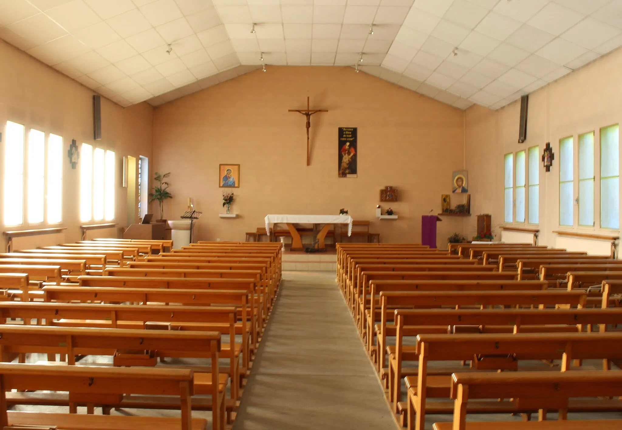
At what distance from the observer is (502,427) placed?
155 centimetres

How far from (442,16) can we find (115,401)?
8190 millimetres

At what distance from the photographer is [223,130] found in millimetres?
13016

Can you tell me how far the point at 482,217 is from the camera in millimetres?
11633

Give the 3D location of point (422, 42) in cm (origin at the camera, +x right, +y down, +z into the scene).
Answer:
(226, -348, 967)

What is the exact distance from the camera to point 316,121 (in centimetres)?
1307

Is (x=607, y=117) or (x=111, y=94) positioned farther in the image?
(x=111, y=94)

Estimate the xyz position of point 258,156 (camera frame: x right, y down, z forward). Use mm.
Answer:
(-1435, -1588, 13055)

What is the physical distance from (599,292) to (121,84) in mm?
9034

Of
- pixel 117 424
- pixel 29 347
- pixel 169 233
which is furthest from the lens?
pixel 169 233

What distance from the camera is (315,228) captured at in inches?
495

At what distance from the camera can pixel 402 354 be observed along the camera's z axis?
2906 mm

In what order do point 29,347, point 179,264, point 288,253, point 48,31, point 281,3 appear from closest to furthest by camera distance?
1. point 29,347
2. point 179,264
3. point 48,31
4. point 281,3
5. point 288,253

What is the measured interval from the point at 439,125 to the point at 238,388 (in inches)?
449

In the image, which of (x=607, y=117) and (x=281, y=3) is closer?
(x=607, y=117)

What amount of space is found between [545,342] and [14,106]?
7591 mm

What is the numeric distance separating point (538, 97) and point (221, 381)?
9.05 metres

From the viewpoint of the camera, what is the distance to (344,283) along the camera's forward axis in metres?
6.74

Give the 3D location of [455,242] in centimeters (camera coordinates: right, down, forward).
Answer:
(381, 73, 1264)

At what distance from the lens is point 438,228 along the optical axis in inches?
509

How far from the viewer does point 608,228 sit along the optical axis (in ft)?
23.7

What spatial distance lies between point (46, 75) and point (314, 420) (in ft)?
25.2

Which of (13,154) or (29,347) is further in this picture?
(13,154)
